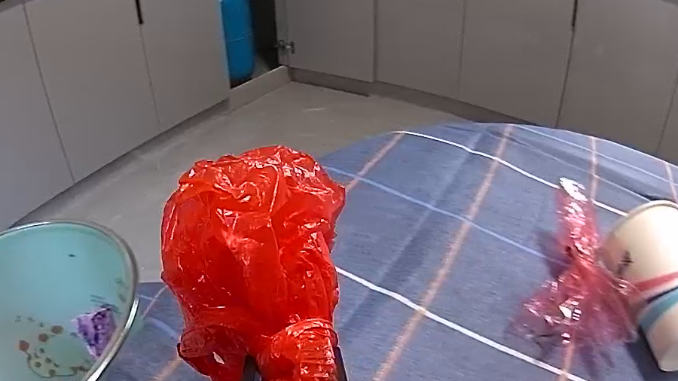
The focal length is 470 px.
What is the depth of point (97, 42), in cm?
128.2
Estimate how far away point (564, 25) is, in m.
1.30
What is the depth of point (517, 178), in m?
0.35
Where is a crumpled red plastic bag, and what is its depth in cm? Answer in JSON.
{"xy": [251, 244], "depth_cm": 11.0}
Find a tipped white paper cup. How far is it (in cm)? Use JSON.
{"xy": [669, 275], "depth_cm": 19.5}
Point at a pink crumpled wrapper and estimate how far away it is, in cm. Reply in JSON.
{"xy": [572, 275], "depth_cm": 23.5}
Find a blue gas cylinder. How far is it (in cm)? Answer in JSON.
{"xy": [238, 30], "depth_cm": 188.3}
